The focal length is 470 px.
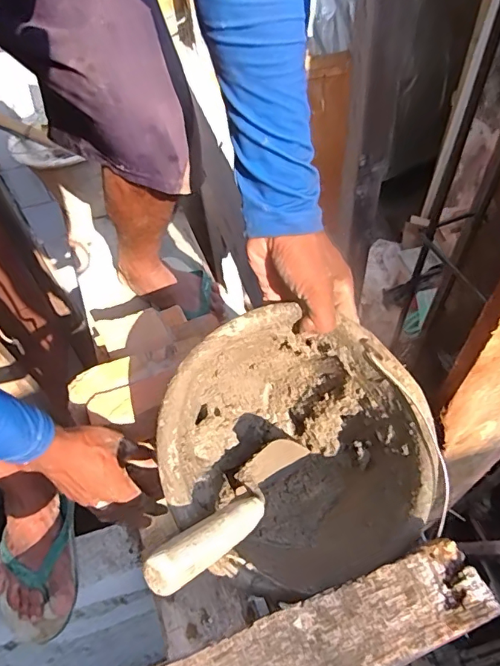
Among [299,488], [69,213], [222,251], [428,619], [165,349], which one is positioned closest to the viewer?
[428,619]

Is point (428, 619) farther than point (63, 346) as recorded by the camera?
No

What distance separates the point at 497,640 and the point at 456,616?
2062mm

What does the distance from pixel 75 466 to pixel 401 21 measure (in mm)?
508

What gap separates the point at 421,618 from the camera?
33.6cm

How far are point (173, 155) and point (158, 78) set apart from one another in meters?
0.075

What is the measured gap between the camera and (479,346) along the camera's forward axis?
353 mm

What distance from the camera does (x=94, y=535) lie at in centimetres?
70.6

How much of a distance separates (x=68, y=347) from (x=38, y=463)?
2070 millimetres

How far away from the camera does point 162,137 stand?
0.486 m

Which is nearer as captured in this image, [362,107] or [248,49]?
[248,49]

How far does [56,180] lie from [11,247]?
49.71 inches

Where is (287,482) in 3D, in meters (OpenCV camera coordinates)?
(0.043, 0.172, 0.542)

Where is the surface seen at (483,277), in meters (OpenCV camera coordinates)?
(0.259, -0.061, 0.520)

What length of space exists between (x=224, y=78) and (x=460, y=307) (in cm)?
41.2

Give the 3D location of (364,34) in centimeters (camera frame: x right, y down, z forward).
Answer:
(10.2, -26.5, 41.8)

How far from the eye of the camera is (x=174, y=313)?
2.490ft

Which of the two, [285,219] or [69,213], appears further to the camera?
[69,213]

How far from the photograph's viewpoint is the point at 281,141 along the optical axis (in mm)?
367

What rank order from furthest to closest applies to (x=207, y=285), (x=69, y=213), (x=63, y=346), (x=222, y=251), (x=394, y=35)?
(x=63, y=346) → (x=222, y=251) → (x=69, y=213) → (x=207, y=285) → (x=394, y=35)

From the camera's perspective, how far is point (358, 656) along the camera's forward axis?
319 mm

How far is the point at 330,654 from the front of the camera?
1.049ft

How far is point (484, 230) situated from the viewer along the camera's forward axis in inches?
19.89
